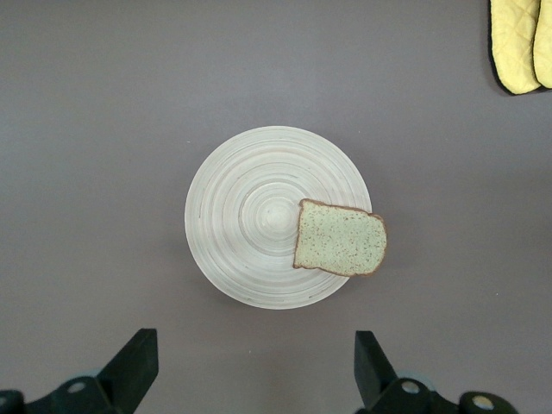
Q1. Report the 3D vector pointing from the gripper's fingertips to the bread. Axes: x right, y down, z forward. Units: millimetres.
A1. (109, -16, 363)

